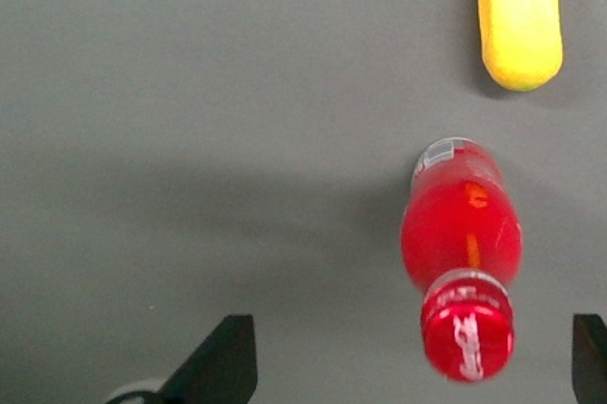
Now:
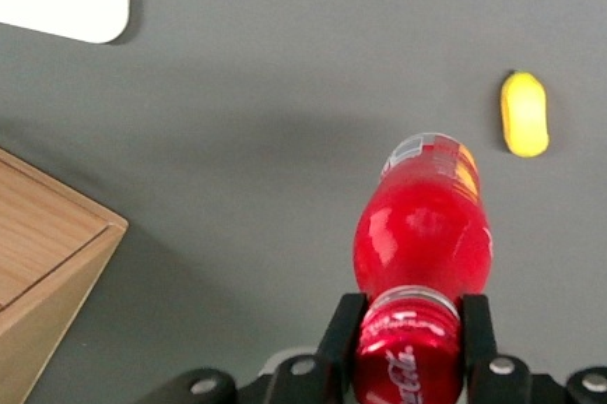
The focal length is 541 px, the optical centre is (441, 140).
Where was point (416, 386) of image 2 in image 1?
moved
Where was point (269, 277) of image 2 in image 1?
[55, 320]
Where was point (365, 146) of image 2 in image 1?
[233, 71]
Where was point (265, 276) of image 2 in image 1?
[48, 317]
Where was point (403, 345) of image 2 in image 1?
moved
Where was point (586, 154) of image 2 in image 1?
out of view
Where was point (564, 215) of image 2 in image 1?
[588, 218]
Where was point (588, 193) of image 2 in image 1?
out of view
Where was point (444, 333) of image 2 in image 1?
moved
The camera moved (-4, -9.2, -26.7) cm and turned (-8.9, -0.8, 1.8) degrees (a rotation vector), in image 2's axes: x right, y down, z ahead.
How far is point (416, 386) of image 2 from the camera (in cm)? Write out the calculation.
Same point in image 1: it moved, so can't triangulate
Depth ≈ 12.2 cm
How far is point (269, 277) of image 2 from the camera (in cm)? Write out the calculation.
Same point in image 1: (55, 320)
Lens distortion: small
With the camera's turn undone = (55, 320) rotated by (8.9, 0.8, -1.8) degrees = (85, 240)
Disparity in x = 85 - 269 = -184 px
Pixels from centre = 85 - 441 = -356 px
Depth = (focal length · move right - pixels from centre · move ahead) / disparity = (541 · (-4) - (-356) · (-26.7)) / (-184) = (-2164 - 9505.2) / (-184) = -11669.2 / (-184) = 63.4 cm
